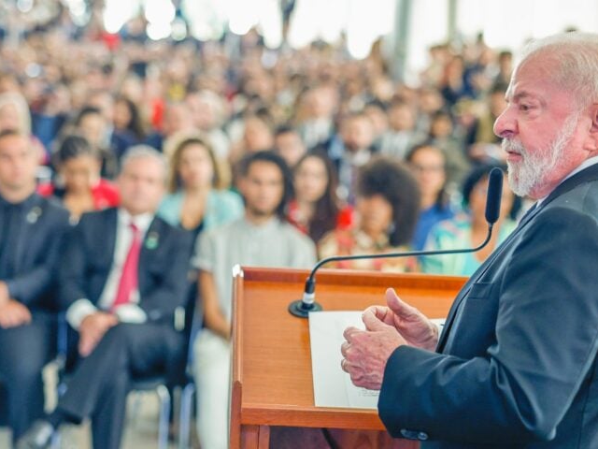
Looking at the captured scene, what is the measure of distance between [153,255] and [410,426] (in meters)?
2.18

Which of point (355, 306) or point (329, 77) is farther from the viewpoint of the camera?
point (329, 77)

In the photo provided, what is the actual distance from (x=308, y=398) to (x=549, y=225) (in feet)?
1.47

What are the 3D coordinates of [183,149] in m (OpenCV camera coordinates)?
(-0.55, -0.36, 4.08)

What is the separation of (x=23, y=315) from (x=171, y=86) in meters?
6.75

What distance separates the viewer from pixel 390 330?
51.6 inches

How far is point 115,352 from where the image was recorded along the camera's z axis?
9.37ft

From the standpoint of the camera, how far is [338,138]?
605cm

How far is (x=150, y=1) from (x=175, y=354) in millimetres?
17168

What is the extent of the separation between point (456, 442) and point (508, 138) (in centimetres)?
46

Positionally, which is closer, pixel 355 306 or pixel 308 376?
pixel 308 376

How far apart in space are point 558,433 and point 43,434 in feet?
6.62

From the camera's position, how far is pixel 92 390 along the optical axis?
2799 millimetres

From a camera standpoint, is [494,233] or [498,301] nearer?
[498,301]

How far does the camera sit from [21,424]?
2931 millimetres

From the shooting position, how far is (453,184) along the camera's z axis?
509 cm

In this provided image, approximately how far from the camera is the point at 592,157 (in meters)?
1.25

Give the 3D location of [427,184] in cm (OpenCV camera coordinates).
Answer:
(63, -19, 420)

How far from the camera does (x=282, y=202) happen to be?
3449mm

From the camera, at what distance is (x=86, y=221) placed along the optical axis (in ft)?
10.8

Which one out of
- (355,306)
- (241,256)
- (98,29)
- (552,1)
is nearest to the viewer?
(355,306)

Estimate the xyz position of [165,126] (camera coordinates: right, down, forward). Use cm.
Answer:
(-92, -67, 588)

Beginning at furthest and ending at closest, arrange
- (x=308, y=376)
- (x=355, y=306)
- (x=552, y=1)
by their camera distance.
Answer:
(x=552, y=1) > (x=355, y=306) > (x=308, y=376)
